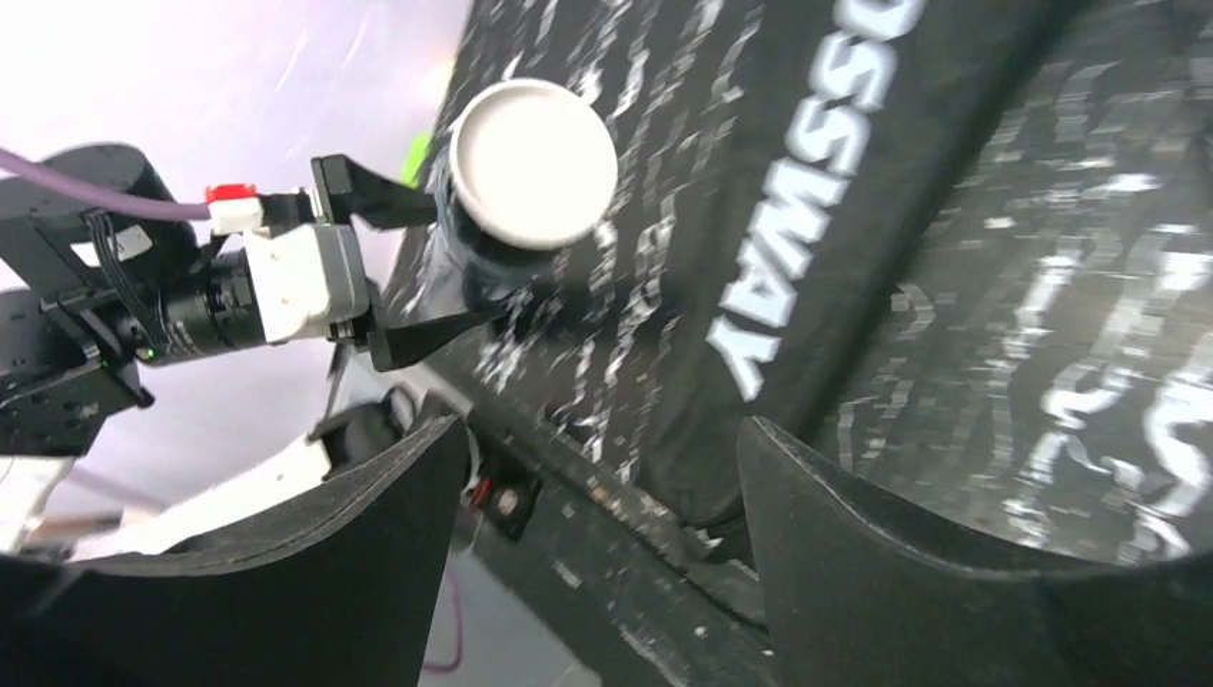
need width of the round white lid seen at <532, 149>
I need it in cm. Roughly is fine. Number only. 7
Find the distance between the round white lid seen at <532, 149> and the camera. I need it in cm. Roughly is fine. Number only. 25
